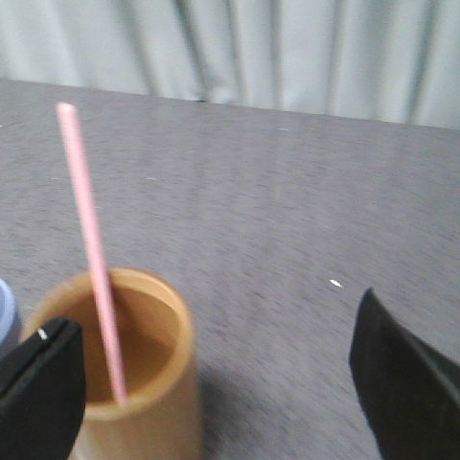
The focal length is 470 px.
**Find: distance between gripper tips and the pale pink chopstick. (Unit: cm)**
17.0

